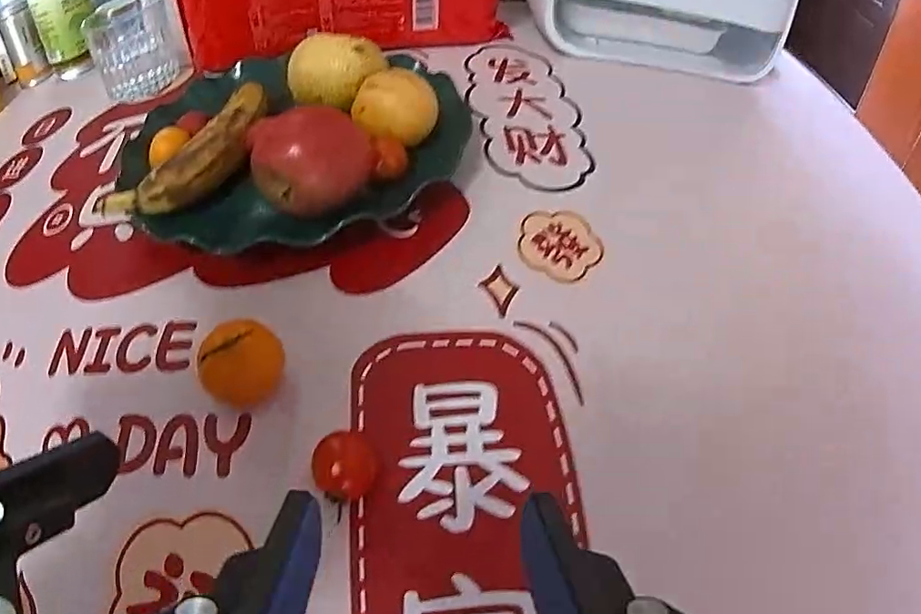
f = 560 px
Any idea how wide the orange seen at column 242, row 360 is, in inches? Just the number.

1.5

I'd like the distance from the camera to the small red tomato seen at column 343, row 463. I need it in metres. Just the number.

0.211

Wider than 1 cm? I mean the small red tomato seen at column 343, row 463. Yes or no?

Yes

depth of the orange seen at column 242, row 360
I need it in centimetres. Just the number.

22.6

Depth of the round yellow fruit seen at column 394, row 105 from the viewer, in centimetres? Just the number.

31.1

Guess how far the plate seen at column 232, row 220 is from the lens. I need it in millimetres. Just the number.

310

